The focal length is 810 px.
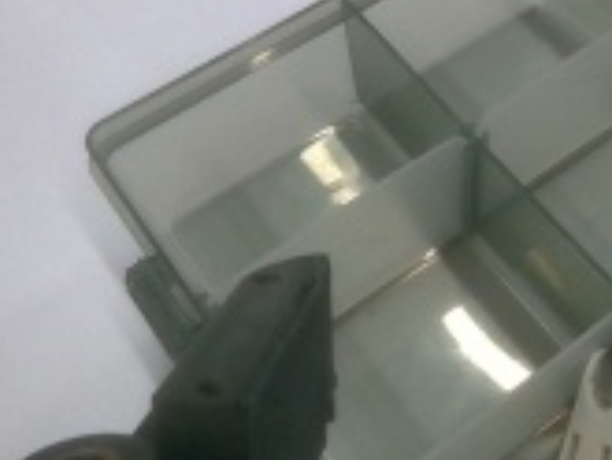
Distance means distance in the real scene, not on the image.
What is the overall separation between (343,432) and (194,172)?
0.070m

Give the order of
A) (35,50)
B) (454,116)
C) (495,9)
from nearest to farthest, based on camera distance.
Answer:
1. (454,116)
2. (495,9)
3. (35,50)

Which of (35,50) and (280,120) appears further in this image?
(35,50)

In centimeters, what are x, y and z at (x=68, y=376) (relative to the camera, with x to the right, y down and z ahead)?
(-5.2, 3.4, 19.5)

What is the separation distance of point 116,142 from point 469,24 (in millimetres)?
98

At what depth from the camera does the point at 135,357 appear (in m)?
0.195

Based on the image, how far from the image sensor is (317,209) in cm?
20.5

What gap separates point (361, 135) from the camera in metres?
0.213

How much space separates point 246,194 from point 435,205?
0.055m

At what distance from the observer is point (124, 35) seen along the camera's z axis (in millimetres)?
244

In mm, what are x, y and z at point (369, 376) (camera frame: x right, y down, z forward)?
(15, 33, 182)

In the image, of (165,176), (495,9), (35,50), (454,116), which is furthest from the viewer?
(35,50)

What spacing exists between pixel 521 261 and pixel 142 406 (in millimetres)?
91

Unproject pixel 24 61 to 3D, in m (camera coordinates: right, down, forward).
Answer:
(-0.076, -0.046, 0.244)

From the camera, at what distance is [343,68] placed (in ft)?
0.662

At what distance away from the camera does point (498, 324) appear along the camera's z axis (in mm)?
182

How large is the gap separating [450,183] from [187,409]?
11.2 cm

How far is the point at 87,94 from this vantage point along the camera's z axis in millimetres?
235

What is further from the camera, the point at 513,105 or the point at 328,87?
the point at 328,87

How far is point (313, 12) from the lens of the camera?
18.5cm

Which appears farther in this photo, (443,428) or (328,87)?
(328,87)

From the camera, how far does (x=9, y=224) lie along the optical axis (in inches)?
8.59

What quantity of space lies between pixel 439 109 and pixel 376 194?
24 mm
